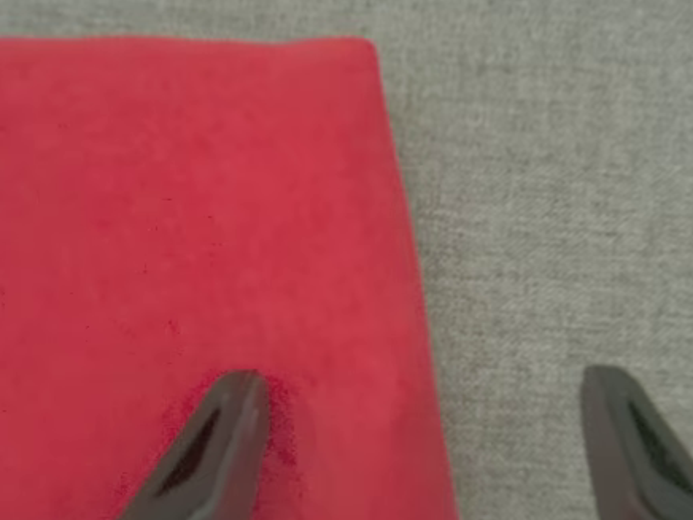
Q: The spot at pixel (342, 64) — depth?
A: 13.3cm
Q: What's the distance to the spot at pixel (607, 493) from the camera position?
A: 9.0cm
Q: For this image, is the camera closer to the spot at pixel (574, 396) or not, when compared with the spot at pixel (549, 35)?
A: yep
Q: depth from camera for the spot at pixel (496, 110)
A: 15.0cm
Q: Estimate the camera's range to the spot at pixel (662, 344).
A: 13.2cm
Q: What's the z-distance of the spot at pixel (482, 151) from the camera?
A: 14.7cm
